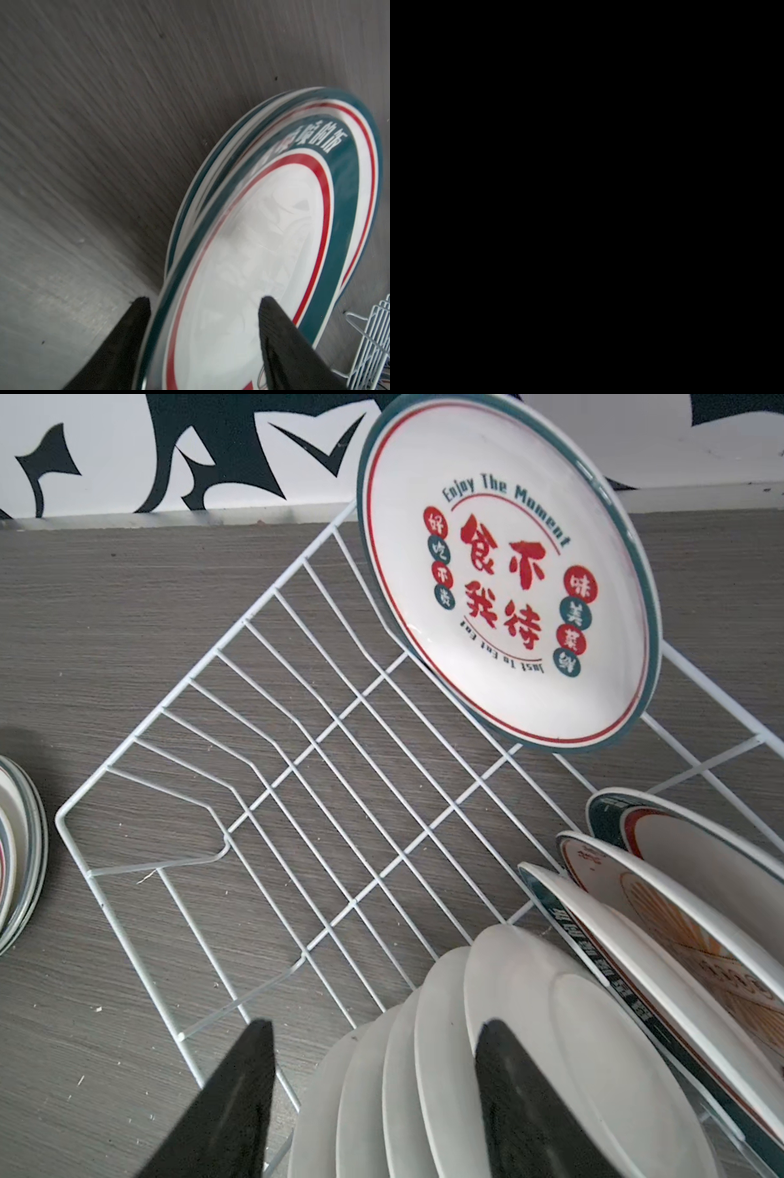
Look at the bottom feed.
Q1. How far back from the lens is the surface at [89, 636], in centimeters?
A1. About 47 cm

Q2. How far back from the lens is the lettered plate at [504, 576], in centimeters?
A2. About 23 cm

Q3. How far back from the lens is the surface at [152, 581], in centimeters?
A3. About 46 cm

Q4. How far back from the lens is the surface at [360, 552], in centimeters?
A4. About 41 cm

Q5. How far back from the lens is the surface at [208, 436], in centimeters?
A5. About 39 cm

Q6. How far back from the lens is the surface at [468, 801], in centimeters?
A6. About 34 cm

